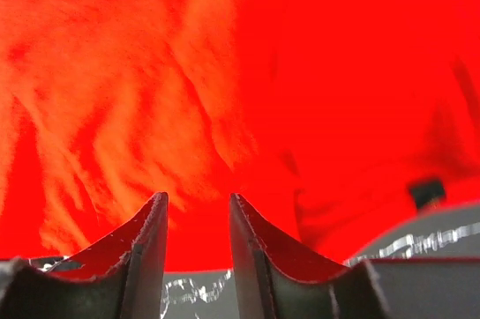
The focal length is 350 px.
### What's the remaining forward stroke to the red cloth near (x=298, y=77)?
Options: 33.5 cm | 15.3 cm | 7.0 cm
7.0 cm

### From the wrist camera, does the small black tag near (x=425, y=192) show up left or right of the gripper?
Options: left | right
right

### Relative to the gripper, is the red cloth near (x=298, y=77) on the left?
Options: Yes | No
No

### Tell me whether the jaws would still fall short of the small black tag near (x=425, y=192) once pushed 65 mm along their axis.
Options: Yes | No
No

